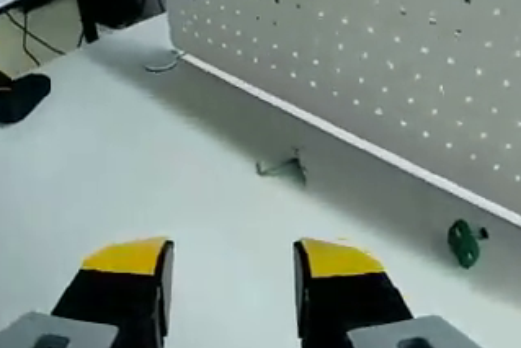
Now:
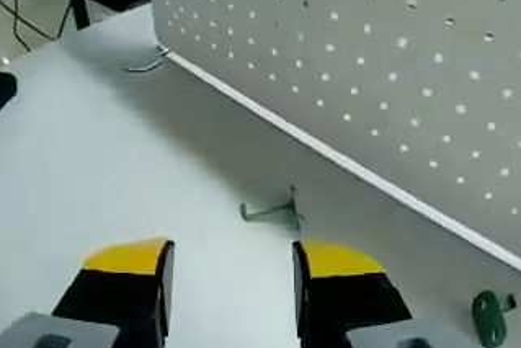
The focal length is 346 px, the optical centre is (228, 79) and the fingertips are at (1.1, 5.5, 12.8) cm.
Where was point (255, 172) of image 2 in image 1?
[265, 142]
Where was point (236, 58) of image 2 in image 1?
[243, 54]
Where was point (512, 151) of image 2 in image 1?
[490, 119]
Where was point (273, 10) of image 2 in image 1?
[273, 15]
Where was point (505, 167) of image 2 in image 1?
[484, 131]
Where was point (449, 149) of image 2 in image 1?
[437, 120]
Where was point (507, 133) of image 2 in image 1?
[481, 103]
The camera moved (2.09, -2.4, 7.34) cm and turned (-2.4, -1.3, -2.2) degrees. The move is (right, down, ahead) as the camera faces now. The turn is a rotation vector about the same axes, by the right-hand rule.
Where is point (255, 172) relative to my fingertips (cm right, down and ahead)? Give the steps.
Match in image 1: (265, 142)
Lens distortion: small
Corrected for the turn = (265, 142) rotated by (2.4, 1.3, 2.2) degrees = (271, 129)
Parallax in y = 129 - 172 = -43 px
Pixels from centre = 129 - 79 = 50 px
Depth = (focal length × move down - pixels from centre × move ahead) / parallax = (346 × (-2.4) - 50 × 7.34) / (-43) = (-830.4 - 367) / (-43) = -1197.4 / (-43) = 27.8 cm
Right of the camera ≈ 2.2 cm
Down from the camera ≈ 7.7 cm
Offset = (right, down, depth) - fingertips = (2.2, 7.7, 27.8) - (1.1, 5.5, 12.8) = (1.1, 2.2, 15.0) cm
Between the fingers? no
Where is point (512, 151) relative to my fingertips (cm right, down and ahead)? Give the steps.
Match in image 1: (490, 119)
Lens distortion: too large to triangulate
Depth by eye ≈ 16.1 cm
Right of the camera ≈ 17.9 cm
Down from the camera ≈ 4.6 cm
Offset = (right, down, depth) - fingertips = (17.9, 4.6, 16.1) - (1.1, 5.5, 12.8) = (16.8, -0.9, 3.3) cm
Between the fingers? no
